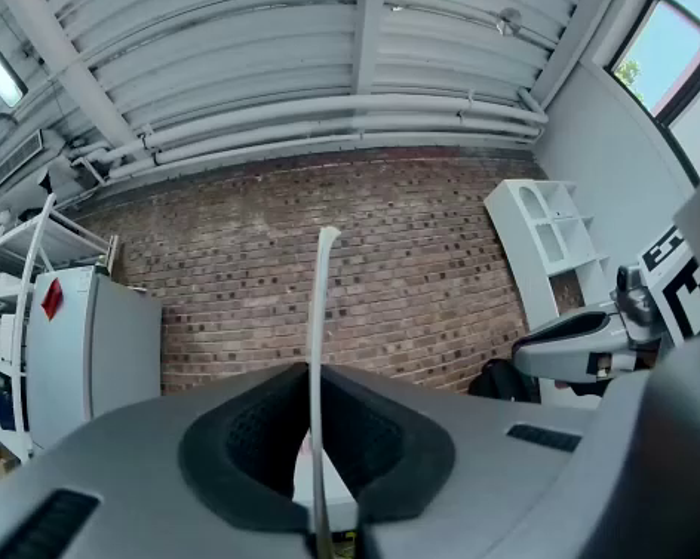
measured depth of the point at <224, 134>: 119 centimeters
measured depth of the point at <242, 361>: 112 centimeters
measured depth of the point at <328, 82>: 129 centimeters
measured depth of the point at <377, 323>: 127 centimeters
measured depth of the point at <313, 63>: 112 centimeters
measured depth of the point at <408, 180>: 156 centimeters
the point at <211, 338> depth (from camera): 112 centimeters
